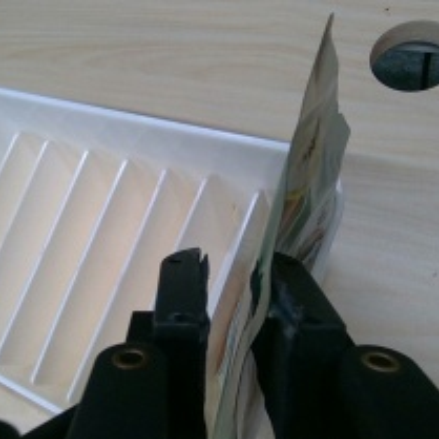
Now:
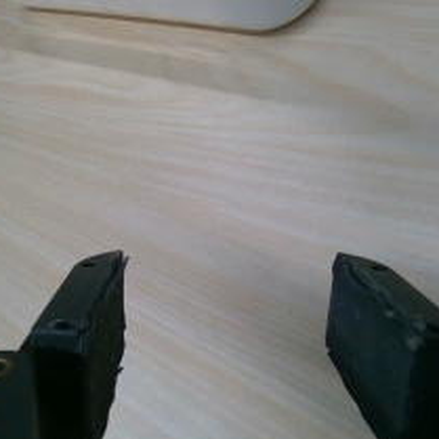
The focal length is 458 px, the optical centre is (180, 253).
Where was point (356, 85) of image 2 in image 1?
out of view
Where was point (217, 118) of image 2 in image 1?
out of view
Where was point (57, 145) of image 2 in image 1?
out of view
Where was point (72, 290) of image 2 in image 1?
on the gripper
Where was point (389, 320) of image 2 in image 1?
on the gripper
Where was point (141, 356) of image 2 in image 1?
out of view
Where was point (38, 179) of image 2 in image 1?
out of view
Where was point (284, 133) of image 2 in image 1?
out of view
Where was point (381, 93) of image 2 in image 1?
out of view
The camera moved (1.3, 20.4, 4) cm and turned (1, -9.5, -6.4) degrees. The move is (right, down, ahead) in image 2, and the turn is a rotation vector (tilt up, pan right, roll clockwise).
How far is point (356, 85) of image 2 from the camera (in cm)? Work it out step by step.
Same point in image 1: out of view, so can't triangulate
Estimated depth ≈ 16.6 cm
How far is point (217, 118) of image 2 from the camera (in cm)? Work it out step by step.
Same point in image 1: out of view, so can't triangulate
Estimated depth ≈ 19.1 cm
